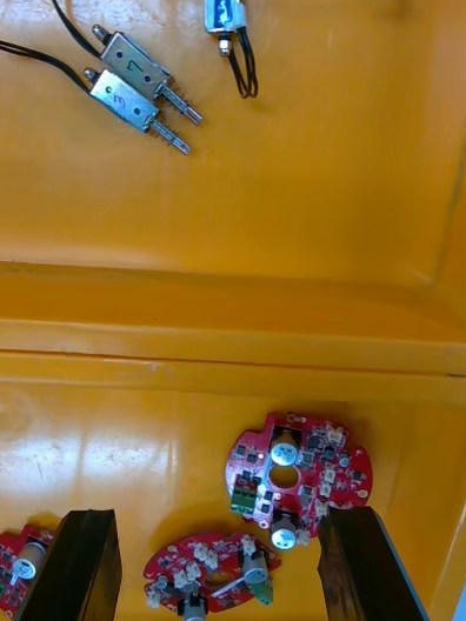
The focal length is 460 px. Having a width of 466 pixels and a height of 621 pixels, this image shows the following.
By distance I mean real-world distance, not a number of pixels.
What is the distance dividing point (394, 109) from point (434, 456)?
18.8 cm

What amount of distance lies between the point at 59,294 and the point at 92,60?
112 mm

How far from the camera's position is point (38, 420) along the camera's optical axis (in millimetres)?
282

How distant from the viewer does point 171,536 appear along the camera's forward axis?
12.58 inches

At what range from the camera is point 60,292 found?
8.65 inches

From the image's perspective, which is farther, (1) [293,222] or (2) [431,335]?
(1) [293,222]

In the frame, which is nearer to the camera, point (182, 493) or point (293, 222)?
point (293, 222)

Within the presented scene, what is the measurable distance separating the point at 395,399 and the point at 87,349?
0.14 meters

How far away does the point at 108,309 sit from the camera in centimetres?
20.7

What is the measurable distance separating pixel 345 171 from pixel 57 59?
15.0cm

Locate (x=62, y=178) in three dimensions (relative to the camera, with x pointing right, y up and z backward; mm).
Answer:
(-87, 67, -232)

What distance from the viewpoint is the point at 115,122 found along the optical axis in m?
0.22

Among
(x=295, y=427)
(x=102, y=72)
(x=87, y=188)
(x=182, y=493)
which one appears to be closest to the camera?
(x=102, y=72)

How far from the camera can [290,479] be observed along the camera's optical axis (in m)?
0.30

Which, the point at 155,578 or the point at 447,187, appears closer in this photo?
the point at 447,187

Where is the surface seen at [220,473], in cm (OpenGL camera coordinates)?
(-0.8, -10.6, -30.1)

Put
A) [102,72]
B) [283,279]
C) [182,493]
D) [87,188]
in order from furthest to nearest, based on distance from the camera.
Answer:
[182,493] → [283,279] → [87,188] → [102,72]

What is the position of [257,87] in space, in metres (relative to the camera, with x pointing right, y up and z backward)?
(0.011, 0.106, -0.218)

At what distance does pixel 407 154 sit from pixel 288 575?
0.965 ft

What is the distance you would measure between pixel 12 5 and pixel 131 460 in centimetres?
25.4

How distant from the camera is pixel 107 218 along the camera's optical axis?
0.790 ft

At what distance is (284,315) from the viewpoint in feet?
0.71

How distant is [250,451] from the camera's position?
291mm
